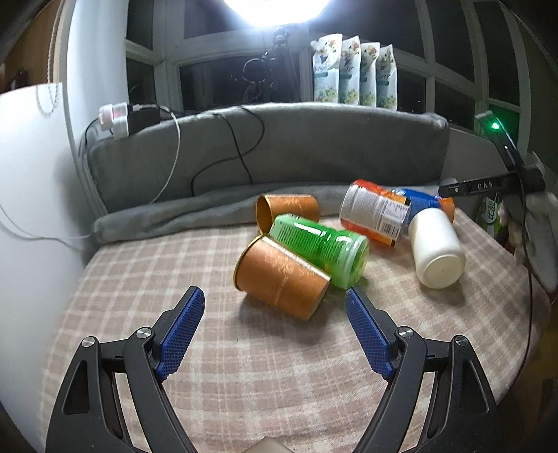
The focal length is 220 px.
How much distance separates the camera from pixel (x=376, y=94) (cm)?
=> Roughly 44.2 centimeters
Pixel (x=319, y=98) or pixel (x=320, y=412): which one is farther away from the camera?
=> Pixel (x=319, y=98)
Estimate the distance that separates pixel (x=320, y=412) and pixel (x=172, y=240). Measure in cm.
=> Roughly 32.6 centimeters
